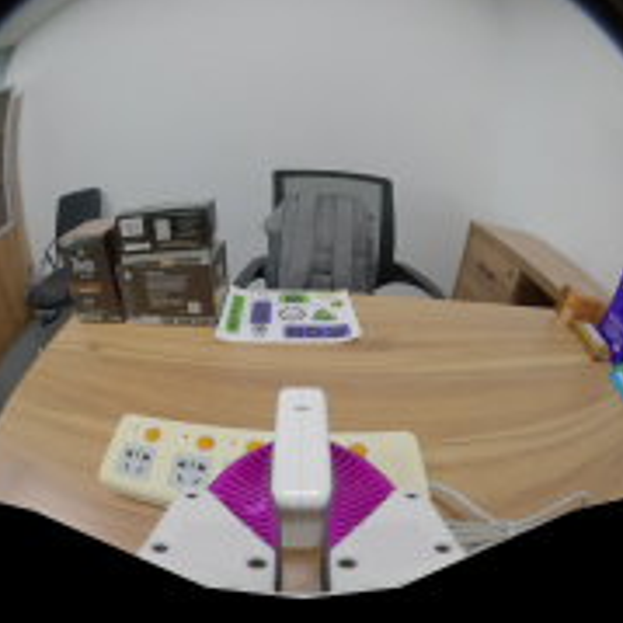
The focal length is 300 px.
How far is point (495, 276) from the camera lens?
3.274 ft

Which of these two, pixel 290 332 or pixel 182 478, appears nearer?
pixel 182 478

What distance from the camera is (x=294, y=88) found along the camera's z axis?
45.05 inches

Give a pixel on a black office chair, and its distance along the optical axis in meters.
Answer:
(384, 217), 0.978 meters

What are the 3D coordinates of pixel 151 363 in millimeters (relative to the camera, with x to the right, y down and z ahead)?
(-196, 63, 334)

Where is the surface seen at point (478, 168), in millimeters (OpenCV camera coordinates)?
(931, -800, 1366)

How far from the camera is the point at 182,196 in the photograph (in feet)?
4.503

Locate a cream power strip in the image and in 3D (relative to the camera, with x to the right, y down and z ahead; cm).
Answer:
(165, 457), at (-11.5, 11.4, 19.9)

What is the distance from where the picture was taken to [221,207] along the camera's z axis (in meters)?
1.422

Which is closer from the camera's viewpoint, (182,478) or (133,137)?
(182,478)

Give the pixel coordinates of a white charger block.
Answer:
[301,443]

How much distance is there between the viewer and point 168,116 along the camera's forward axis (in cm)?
114.5

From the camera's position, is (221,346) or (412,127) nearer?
(221,346)

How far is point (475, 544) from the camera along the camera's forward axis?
0.141 metres

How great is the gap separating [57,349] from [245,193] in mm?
1251

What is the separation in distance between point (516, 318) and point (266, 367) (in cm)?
47.1

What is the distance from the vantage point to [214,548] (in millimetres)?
61

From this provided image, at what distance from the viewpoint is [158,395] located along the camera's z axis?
293 mm

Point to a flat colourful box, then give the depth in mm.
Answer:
[290,314], 446 mm

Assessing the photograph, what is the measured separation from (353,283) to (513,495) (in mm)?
713

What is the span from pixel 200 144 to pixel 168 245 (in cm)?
121.4

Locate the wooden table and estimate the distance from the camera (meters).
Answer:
(436, 370), 0.359 meters
